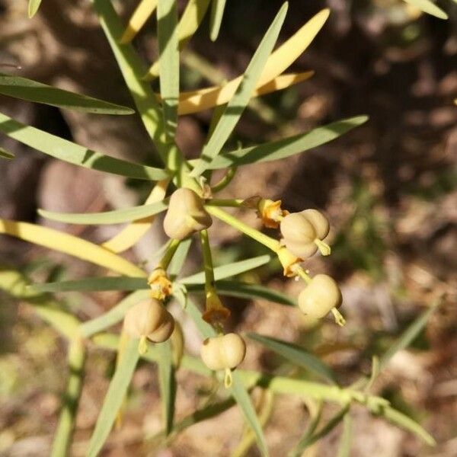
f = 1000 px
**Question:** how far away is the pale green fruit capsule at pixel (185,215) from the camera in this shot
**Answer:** About 14.9 cm

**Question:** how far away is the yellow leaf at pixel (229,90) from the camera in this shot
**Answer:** About 18.4 cm

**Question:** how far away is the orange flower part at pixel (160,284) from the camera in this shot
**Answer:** About 16.2 cm

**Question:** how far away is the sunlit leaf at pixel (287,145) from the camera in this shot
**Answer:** About 17.6 cm

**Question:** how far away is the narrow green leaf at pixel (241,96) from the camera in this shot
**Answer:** About 16.7 cm

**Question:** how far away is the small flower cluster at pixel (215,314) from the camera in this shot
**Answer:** About 16.3 cm

